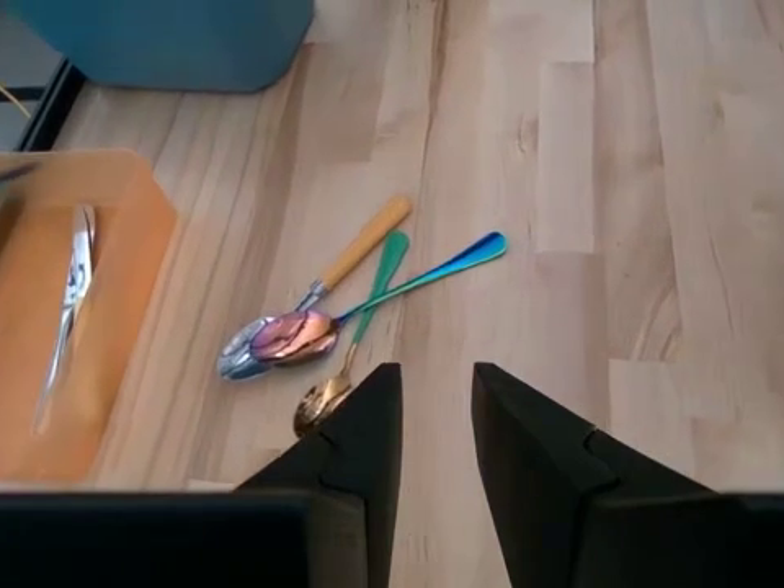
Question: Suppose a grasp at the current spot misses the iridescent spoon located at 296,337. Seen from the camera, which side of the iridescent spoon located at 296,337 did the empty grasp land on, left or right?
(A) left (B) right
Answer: B

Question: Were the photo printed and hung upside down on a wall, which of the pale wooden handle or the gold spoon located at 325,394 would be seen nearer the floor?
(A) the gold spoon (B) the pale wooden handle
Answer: B

